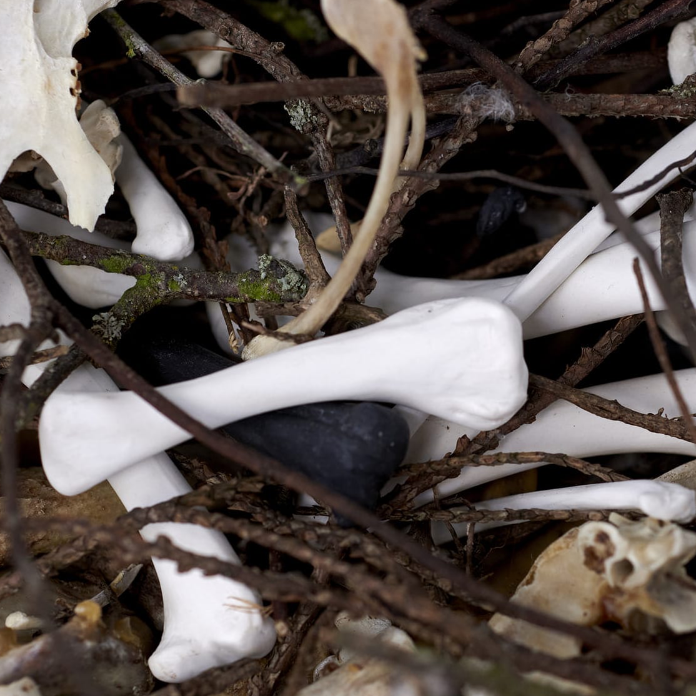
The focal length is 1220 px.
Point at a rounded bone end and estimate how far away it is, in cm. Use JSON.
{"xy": [207, 651], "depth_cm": 27.2}
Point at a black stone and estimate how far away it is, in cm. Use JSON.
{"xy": [297, 429], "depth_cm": 27.8}
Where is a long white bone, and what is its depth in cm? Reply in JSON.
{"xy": [590, 287], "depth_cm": 29.4}
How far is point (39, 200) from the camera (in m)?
0.311
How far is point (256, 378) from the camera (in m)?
0.273
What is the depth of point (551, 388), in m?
0.286
